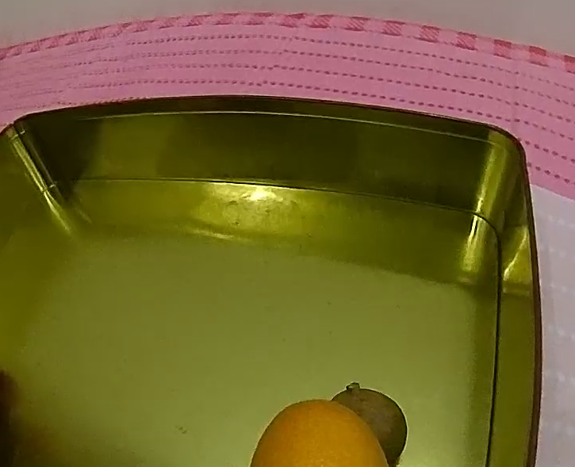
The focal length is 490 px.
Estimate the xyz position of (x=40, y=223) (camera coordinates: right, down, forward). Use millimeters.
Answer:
(-127, -12, 234)

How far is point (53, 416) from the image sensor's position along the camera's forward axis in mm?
160

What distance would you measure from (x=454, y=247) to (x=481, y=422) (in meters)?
0.074

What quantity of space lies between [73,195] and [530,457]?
238 millimetres

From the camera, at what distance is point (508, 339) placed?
0.140 meters

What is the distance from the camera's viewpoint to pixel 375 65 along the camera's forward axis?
29.7 centimetres

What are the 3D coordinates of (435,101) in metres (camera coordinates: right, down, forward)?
(0.081, -0.079, 0.267)

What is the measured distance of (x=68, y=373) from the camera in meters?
0.172

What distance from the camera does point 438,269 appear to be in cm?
18.4

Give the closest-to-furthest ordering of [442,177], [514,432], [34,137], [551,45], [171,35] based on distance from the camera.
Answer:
1. [514,432]
2. [442,177]
3. [34,137]
4. [551,45]
5. [171,35]

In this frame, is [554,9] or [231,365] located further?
[554,9]

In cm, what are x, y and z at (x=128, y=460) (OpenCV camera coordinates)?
(-5.5, 7.3, 14.6)

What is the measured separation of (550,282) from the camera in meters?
0.176

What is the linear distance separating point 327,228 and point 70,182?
14.0 centimetres

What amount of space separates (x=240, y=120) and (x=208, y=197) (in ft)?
0.141

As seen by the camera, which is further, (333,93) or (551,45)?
(551,45)

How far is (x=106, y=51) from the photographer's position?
37.0cm

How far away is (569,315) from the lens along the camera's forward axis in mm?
165

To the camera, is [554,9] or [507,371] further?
[554,9]

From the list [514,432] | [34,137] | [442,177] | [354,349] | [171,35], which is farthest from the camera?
[171,35]

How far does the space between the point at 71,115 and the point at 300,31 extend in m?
0.186

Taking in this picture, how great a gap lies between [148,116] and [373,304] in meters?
0.124

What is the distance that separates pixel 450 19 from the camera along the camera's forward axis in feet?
1.061
